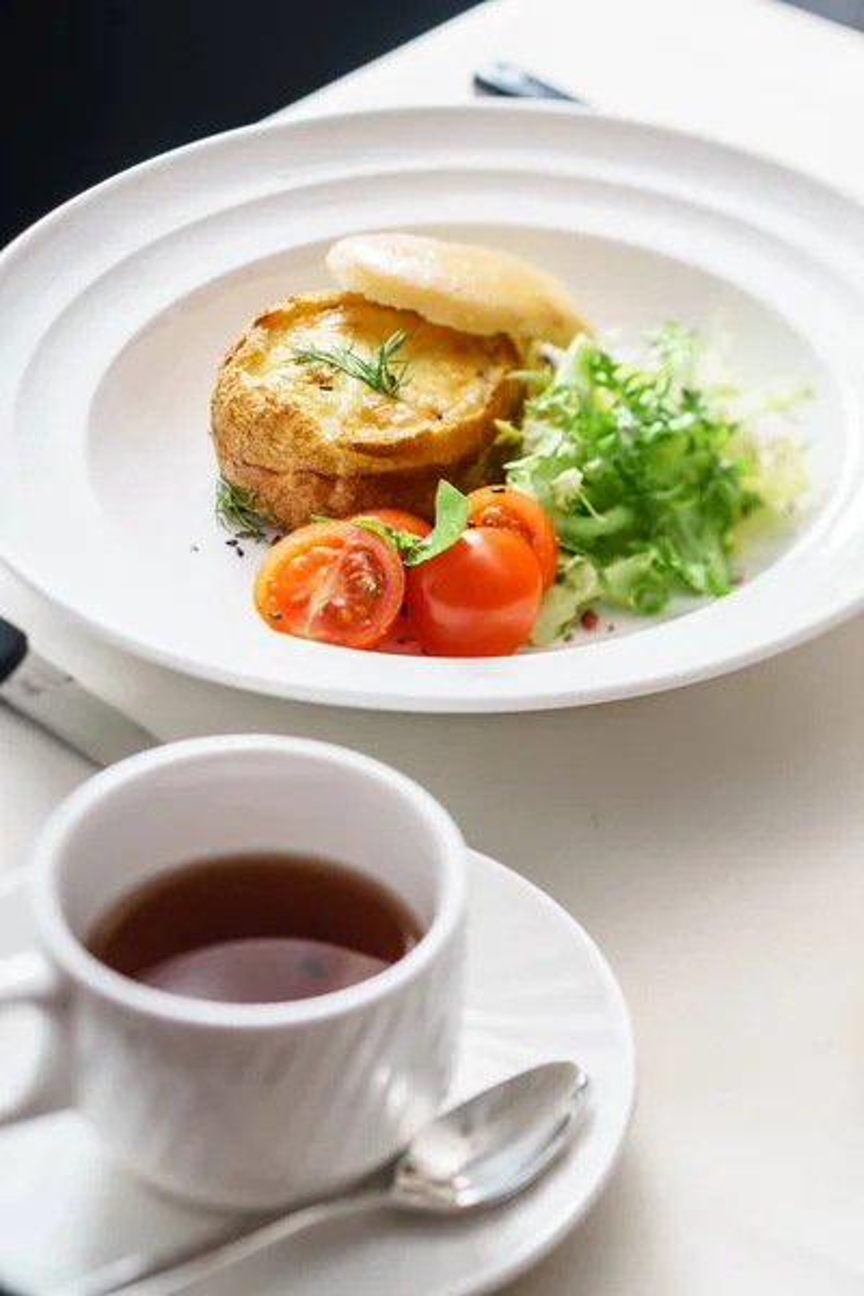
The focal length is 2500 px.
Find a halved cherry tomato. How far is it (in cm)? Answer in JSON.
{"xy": [331, 586], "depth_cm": 64.7}
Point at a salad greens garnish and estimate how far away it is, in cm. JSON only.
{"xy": [649, 471], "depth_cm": 72.2}
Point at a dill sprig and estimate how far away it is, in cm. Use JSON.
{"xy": [363, 366], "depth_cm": 72.0}
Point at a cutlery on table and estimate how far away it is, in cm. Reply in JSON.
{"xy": [519, 85], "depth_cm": 87.3}
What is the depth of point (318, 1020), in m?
0.46
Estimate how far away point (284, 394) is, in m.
0.71
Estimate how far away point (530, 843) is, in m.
0.59
